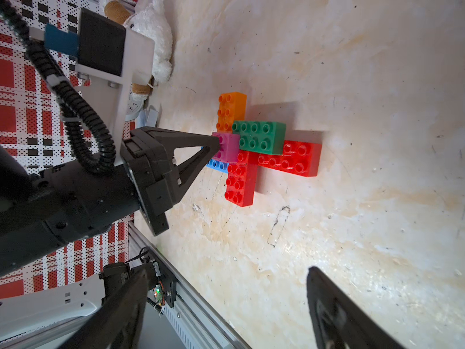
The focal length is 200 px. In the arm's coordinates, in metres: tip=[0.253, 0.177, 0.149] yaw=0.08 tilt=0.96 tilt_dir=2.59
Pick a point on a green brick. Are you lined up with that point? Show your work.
Green brick: pixel (262, 135)
Going straight down, the gripper lands at: (336, 232)
Gap right in the picture ≈ -0.055 m
Gap up in the picture ≈ 0.091 m
Picture right, in the arm's axes = (cos(yaw), sin(yaw)) = (cos(0.08), sin(0.08)) = (0.997, 0.080)
Picture up, in the arm's axes = (-sin(yaw), cos(yaw)) = (-0.080, 0.997)
Move = gap right · picture right + gap up · picture up = -0.055 · (0.997, 0.080) + 0.091 · (-0.080, 0.997) = (-0.062, 0.086) m
Goal = tip + move = (0.253, 0.177) + (-0.062, 0.086) = (0.191, 0.263) m
Length of the move = √((-0.062)² + 0.086²) = 0.106 m
Lined up (within 0.02 m)? 0.106 ≥ 0.02, so no
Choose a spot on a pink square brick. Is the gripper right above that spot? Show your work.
Pink square brick: pixel (227, 153)
Going straight down, the gripper lands at: (336, 232)
Gap right in the picture ≈ -0.094 m
Gap up in the picture ≈ 0.075 m
Picture right, in the arm's axes = (cos(yaw), sin(yaw)) = (cos(0.08), sin(0.08)) = (0.997, 0.080)
Picture up, in the arm's axes = (-sin(yaw), cos(yaw)) = (-0.080, 0.997)
Move = gap right · picture right + gap up · picture up = -0.094 · (0.997, 0.080) + 0.075 · (-0.080, 0.997) = (-0.100, 0.067) m
Goal = tip + move = (0.253, 0.177) + (-0.100, 0.067) = (0.153, 0.244) m
Length of the move = √((-0.100)² + 0.067²) = 0.120 m
Lined up (within 0.02 m)? 0.120 ≥ 0.02, so no
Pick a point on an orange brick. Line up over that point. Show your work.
Orange brick: pixel (231, 101)
Going straight down, the gripper lands at: (336, 232)
Gap right in the picture ≈ -0.099 m
Gap up in the picture ≈ 0.136 m
Picture right, in the arm's axes = (cos(yaw), sin(yaw)) = (cos(0.08), sin(0.08)) = (0.997, 0.080)
Picture up, in the arm's axes = (-sin(yaw), cos(yaw)) = (-0.080, 0.997)
Move = gap right · picture right + gap up · picture up = -0.099 · (0.997, 0.080) + 0.136 · (-0.080, 0.997) = (-0.110, 0.128) m
Goal = tip + move = (0.253, 0.177) + (-0.110, 0.128) = (0.143, 0.305) m
Length of the move = √((-0.110)² + 0.128²) = 0.169 m
Lined up to begin with (within 0.02 m)? 0.169 ≥ 0.02, so no
